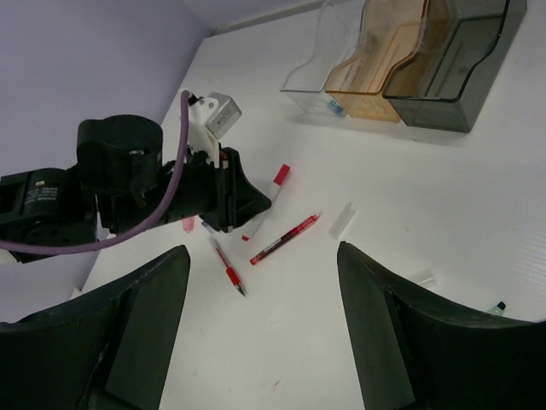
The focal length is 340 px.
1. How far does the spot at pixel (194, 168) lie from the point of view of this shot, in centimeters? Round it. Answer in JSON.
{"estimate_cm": 37}
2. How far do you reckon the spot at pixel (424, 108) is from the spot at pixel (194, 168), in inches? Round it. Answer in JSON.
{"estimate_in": 10}
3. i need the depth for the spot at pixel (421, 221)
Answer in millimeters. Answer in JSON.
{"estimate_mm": 342}
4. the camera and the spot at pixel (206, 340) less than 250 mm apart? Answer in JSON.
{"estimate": false}
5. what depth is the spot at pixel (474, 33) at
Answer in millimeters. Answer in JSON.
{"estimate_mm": 375}
